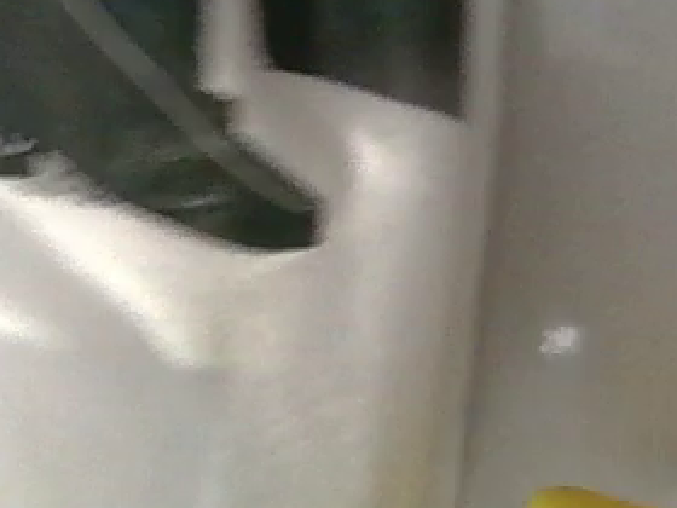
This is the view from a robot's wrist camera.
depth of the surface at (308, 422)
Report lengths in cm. Roughly 11.0 cm.
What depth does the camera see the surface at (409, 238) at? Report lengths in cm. Its depth is about 9.9 cm.
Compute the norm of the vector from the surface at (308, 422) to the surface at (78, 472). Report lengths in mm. They're about 34 mm apart.
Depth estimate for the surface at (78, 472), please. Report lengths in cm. The depth is 12.2 cm.
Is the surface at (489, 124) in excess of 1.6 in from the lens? yep
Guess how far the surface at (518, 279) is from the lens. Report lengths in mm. That's 104 mm.
